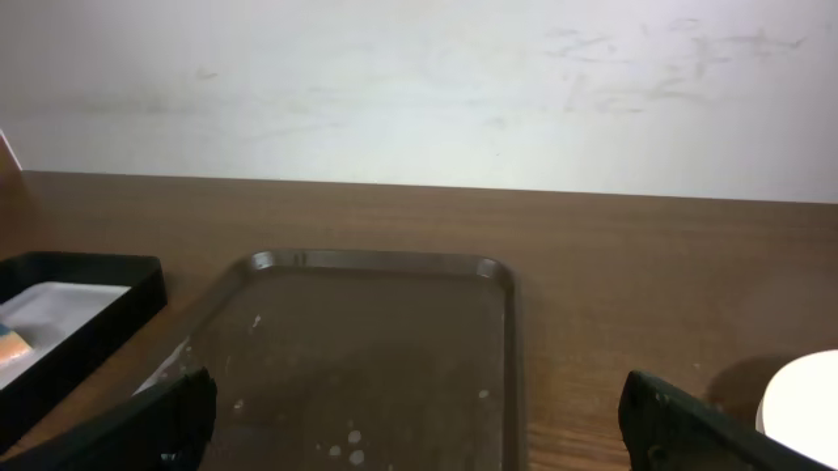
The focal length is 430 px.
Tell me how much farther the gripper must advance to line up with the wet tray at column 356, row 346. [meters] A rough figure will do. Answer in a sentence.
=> The approach depth from the fingertips to the wet tray at column 356, row 346 is about 0.21m.
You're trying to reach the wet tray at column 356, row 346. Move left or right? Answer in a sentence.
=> From the hand's current position, the wet tray at column 356, row 346 is to the left.
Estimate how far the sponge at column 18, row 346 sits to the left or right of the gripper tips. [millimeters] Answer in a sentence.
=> The lateral move that lines the hand up with the sponge at column 18, row 346 is 341mm to the left.
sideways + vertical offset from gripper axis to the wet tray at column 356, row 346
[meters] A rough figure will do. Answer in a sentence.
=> Aligning the claw with the wet tray at column 356, row 346 in gripper coordinates takes 0.05m to the left and 0.16m down.
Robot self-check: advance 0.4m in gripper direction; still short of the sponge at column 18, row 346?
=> No.
